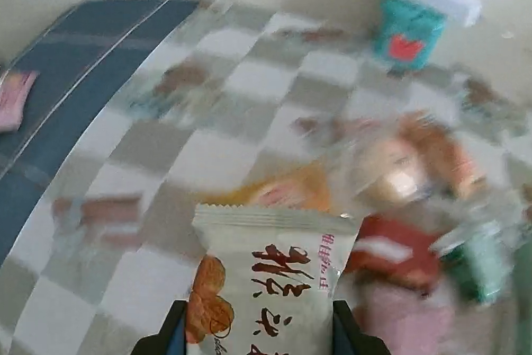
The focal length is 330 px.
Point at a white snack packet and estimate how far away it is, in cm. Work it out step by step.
Location: (259, 304)
Edges: (188, 307), (331, 329)
Size in pixels = sqrt((331 - 188)**2 + (329 - 307)**2) = 145 px
Actual size ~ 4.9 cm
Distance = focal length * actual size / size in pixels = 330 * 4.9 / 145 = 11.2 cm
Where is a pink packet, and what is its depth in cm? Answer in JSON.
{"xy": [9, 96], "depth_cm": 28.7}
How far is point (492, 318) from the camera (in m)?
0.213
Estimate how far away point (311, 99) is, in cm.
31.2
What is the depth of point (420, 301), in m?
0.199
